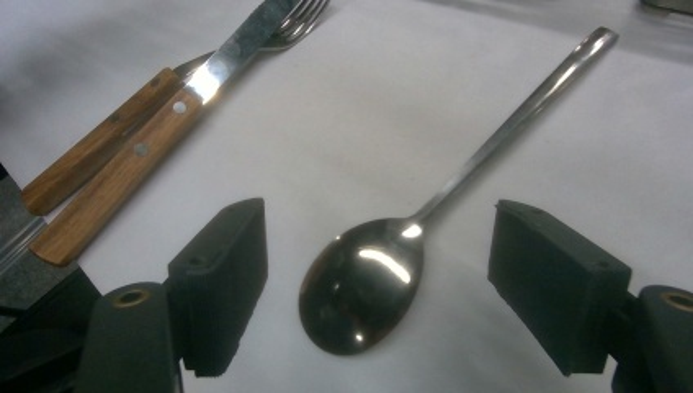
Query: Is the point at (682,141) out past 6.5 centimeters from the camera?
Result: yes
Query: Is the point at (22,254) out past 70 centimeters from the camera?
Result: yes
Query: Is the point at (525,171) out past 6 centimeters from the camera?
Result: yes
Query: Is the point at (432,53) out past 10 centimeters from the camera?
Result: yes
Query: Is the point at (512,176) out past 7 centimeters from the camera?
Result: yes
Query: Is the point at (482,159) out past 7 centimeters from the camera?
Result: yes
